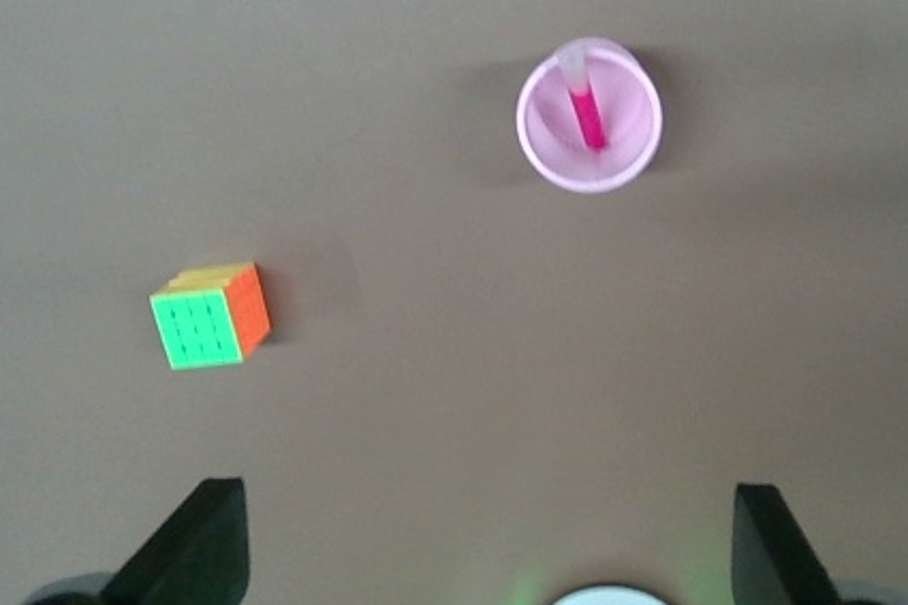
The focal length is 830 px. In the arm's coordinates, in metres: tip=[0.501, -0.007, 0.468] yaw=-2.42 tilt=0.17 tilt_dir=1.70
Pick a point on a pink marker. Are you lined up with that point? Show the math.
Pink marker: pixel (571, 58)
Spot straight below the gripper: (583, 184)
Error right in the picture ≈ -0.006 m
Error up in the picture ≈ 0.080 m
Picture right, in the arm's axes = (cos(yaw), sin(yaw)) = (cos(-2.42), sin(-2.42)) = (-0.751, -0.661)
Picture up, in the arm's axes = (-sin(yaw), cos(yaw)) = (0.661, -0.751)
Move = error right × picture right + error up × picture up = -0.006 × (-0.751, -0.661) + 0.080 × (0.661, -0.751) = (0.057, -0.056) m
Goal = tip + move = (0.501, -0.007) + (0.057, -0.056) = (0.558, -0.063) m
Length of the move = √(0.057² + (-0.056)²) = 0.080 m
Lined up (within 0.02 m)? 0.080 ≥ 0.02, so no
